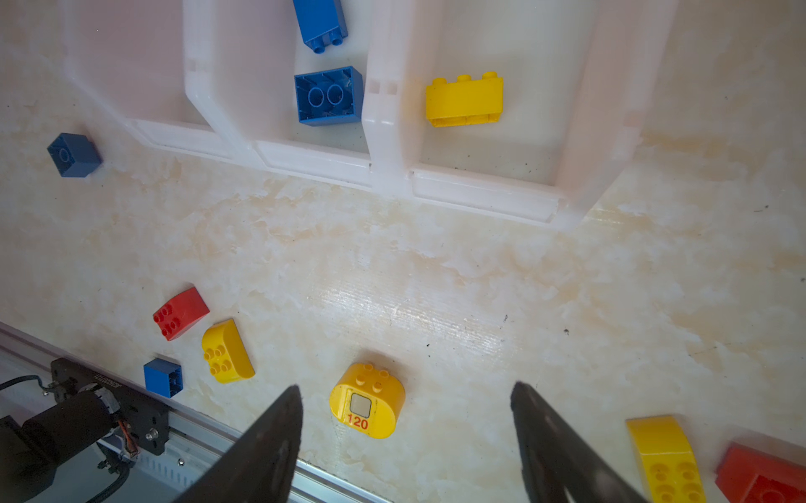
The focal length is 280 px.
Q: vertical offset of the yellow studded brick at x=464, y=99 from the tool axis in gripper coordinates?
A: 8.2 centimeters up
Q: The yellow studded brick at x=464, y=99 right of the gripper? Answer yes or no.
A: Yes
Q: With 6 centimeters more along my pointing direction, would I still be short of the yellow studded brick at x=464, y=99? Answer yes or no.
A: Yes
